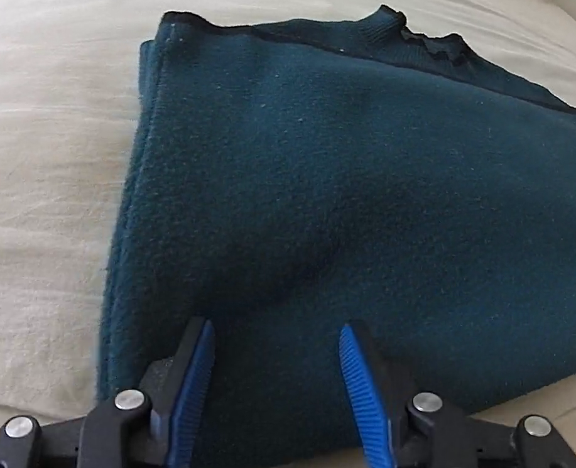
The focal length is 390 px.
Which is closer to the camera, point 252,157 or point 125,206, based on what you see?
point 125,206

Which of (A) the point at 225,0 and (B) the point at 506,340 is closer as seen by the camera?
(B) the point at 506,340

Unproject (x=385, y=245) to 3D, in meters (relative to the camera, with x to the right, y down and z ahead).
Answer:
(0.039, 0.005, 0.150)

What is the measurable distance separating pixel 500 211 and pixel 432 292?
68mm

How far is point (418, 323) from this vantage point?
0.135 metres

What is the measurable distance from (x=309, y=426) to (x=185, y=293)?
2.27 inches

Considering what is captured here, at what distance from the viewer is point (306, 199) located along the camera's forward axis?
152 mm

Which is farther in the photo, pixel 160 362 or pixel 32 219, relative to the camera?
pixel 32 219

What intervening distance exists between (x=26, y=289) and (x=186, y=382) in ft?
0.266

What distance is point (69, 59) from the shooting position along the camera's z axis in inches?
7.97

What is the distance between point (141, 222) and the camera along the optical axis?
0.129 meters

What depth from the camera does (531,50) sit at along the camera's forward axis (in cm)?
44.6

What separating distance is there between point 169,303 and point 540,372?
0.152 metres

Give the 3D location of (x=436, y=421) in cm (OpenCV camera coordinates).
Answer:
(3.1, 3.9, 7.0)

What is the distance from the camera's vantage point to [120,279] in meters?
0.116

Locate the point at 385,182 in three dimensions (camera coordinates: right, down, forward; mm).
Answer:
(43, -23, 166)

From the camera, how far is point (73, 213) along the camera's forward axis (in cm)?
14.1

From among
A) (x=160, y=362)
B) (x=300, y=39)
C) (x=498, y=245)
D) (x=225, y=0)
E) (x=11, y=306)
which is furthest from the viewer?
(x=225, y=0)

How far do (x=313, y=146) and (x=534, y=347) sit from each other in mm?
134

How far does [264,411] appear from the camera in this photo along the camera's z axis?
0.109 metres

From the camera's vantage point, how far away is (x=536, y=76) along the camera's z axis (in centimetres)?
37.4

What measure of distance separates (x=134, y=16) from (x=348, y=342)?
28.2cm

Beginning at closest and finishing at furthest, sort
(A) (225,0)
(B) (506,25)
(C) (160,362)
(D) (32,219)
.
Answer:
1. (C) (160,362)
2. (D) (32,219)
3. (A) (225,0)
4. (B) (506,25)
